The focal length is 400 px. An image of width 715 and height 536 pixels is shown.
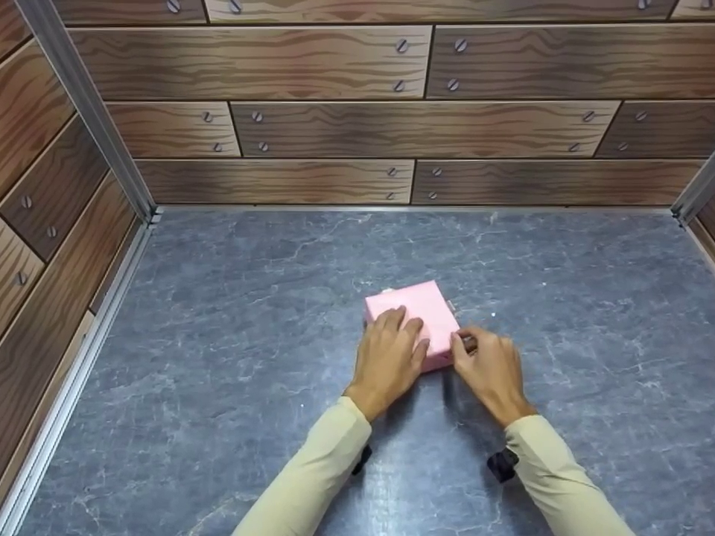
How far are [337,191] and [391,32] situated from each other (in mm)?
343

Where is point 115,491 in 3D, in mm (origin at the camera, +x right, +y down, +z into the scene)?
(-326, 300, 544)

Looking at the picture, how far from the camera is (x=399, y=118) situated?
0.75m

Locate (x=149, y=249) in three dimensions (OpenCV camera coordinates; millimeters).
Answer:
(-424, -39, 816)

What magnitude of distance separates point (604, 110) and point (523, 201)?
22.5cm

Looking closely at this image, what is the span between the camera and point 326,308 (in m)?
0.72

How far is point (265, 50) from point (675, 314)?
831 mm

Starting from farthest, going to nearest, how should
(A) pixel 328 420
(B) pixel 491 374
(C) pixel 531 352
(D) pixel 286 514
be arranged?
(C) pixel 531 352 → (B) pixel 491 374 → (A) pixel 328 420 → (D) pixel 286 514

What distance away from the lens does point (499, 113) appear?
742 millimetres

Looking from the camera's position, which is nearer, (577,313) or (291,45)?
(291,45)

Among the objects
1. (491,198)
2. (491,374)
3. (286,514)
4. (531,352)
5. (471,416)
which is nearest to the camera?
(286,514)

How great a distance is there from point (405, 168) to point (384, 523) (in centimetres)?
62.2

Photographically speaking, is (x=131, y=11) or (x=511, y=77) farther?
(x=511, y=77)

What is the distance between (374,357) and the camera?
0.53 metres

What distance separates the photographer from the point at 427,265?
30.73 inches

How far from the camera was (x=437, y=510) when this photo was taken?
20.90 inches

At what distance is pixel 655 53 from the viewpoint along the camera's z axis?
0.66 metres

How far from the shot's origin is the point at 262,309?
2.358 ft

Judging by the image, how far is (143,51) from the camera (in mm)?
656

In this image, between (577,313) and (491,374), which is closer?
(491,374)

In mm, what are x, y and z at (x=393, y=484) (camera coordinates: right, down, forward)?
(48, 292, 551)

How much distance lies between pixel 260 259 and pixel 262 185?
18.3 cm

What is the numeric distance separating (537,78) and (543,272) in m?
0.34
